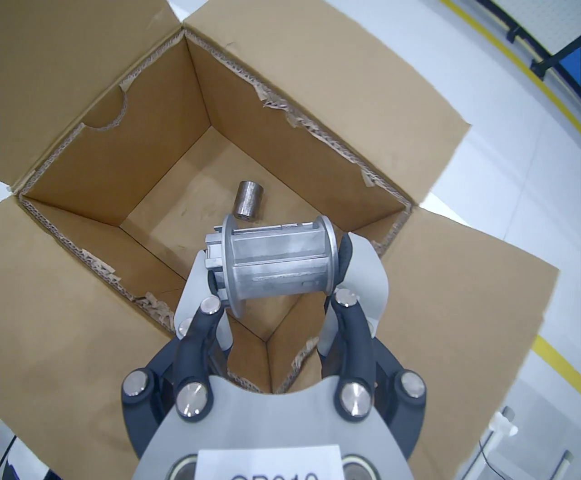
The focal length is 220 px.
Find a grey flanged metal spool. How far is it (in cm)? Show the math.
Pixel: (272, 257)
Endpoints: (212, 272), (335, 238)
Span in the image = sqrt((335 - 212)^2 + (272 - 238)^2) = 128 px
Actual span: about 6.1 cm
Depth = focal length * actual span / span in the image = 220 * 6.1 / 128 = 10.5 cm
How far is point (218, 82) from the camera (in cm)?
24.3
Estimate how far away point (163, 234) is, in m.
0.330
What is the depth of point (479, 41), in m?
1.269
